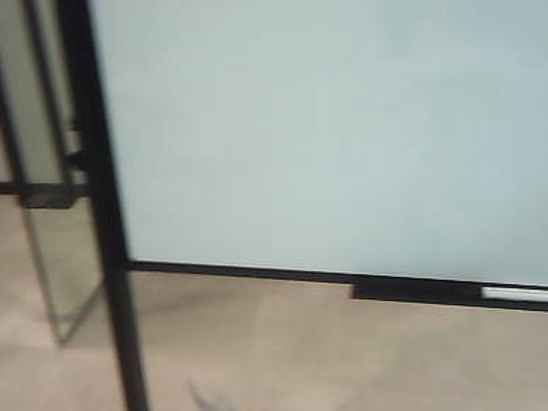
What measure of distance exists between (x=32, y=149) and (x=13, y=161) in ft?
0.178

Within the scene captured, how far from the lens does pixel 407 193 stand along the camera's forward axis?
2.486 feet

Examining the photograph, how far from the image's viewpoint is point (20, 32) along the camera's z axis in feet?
4.893

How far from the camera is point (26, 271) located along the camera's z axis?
212.7cm

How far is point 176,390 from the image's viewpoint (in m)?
1.631

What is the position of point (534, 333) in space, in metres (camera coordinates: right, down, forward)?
(0.697, 0.342, 1.721)

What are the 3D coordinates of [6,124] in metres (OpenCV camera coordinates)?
(-0.613, -0.186, 1.521)

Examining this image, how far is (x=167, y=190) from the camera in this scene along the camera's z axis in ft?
2.664

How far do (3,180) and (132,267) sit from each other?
6.122 ft

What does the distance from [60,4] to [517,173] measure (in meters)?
0.531

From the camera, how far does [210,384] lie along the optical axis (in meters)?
1.638

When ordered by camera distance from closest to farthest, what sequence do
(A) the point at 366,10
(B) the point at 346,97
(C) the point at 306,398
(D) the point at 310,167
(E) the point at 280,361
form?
1. (A) the point at 366,10
2. (B) the point at 346,97
3. (D) the point at 310,167
4. (C) the point at 306,398
5. (E) the point at 280,361

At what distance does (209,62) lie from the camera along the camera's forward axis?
71.7 centimetres

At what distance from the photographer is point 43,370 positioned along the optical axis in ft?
5.663

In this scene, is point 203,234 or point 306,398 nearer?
point 203,234

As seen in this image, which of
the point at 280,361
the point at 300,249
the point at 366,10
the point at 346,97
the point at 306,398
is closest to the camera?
the point at 366,10

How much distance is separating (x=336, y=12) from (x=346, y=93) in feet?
0.295

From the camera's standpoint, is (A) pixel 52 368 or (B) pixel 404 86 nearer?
(B) pixel 404 86

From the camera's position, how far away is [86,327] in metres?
1.861

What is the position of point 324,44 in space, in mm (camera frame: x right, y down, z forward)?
(54, -172, 684)

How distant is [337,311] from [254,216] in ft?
3.592

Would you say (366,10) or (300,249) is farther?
(300,249)

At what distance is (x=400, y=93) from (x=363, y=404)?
1040 mm
